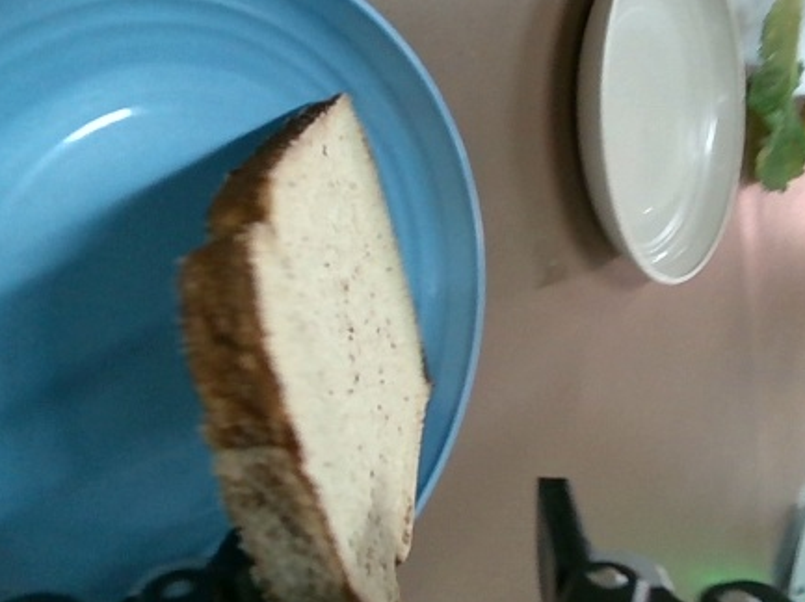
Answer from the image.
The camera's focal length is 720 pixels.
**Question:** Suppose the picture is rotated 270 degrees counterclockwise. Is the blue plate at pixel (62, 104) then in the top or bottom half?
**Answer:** top

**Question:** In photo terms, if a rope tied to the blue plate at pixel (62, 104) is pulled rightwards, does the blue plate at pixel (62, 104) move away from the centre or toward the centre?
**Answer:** toward the centre

